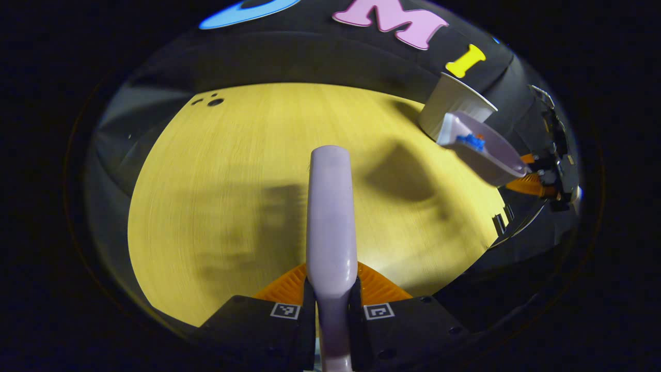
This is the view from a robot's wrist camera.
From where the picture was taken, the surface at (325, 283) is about 0.10 m away.
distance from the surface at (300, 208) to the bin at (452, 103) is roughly 0.52 m
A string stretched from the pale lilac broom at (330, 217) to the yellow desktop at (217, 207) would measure 0.19 m.
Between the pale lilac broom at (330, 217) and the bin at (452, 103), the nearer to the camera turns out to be the pale lilac broom.
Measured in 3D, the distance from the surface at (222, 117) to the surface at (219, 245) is 0.34 m.
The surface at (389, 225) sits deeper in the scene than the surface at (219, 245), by 0.08 m.
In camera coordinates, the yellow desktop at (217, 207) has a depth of 0.20 m.
